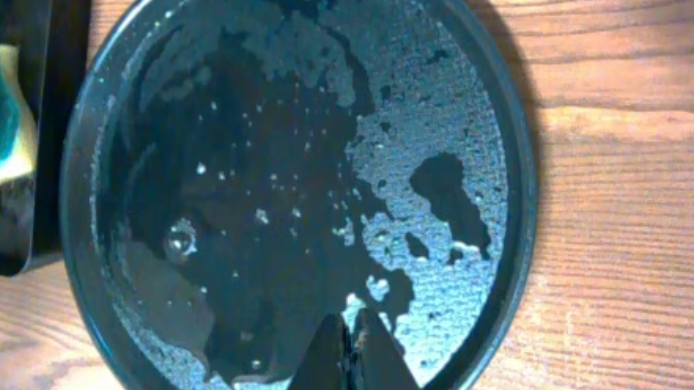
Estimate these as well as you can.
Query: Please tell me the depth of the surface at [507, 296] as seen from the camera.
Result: Close to 11.6 inches.
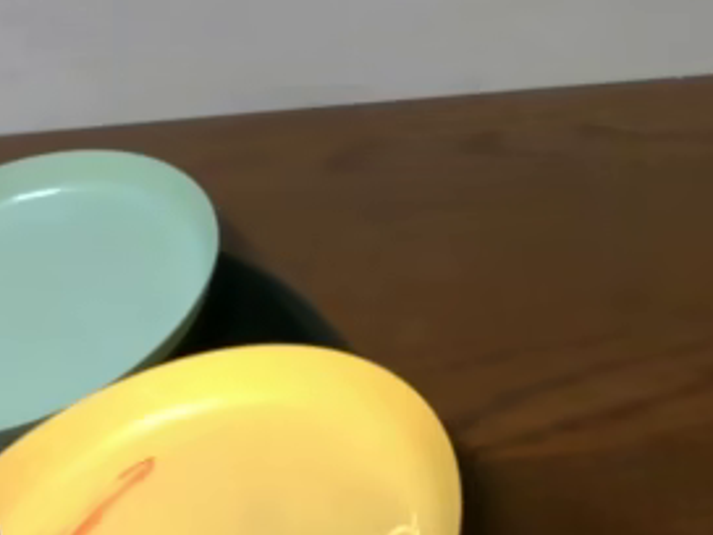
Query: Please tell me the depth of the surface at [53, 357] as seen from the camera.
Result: Close to 14.7 inches.
